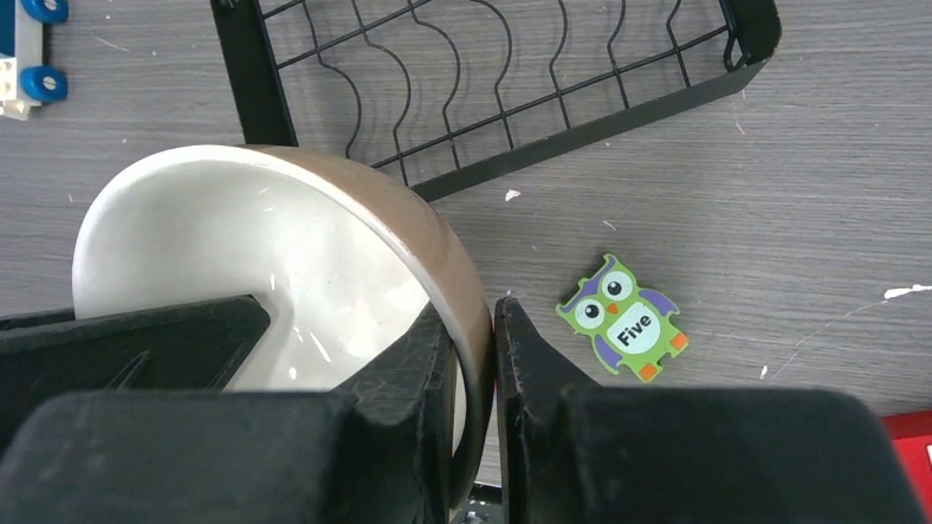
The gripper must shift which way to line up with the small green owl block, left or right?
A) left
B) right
B
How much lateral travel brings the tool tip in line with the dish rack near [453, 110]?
Left: 19 millimeters.
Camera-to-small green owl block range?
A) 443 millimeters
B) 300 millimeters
B
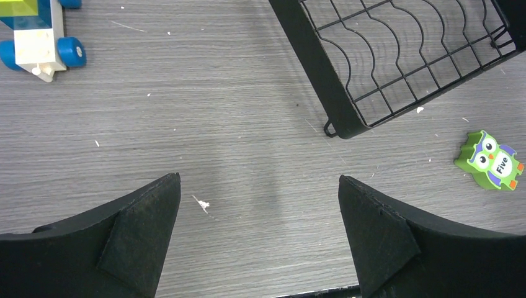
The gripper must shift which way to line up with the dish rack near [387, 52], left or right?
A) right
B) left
A
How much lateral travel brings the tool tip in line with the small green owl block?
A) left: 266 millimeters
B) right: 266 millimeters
B
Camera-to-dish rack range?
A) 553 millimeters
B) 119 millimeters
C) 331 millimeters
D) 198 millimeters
C
